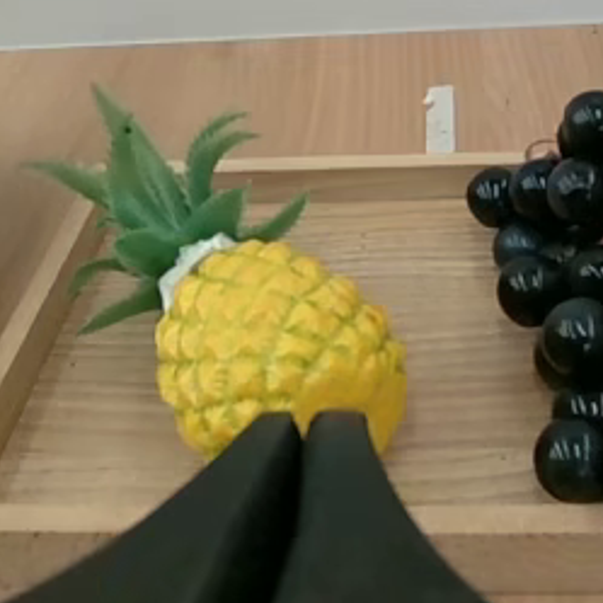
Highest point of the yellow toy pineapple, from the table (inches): 2.6
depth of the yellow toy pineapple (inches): 8.7
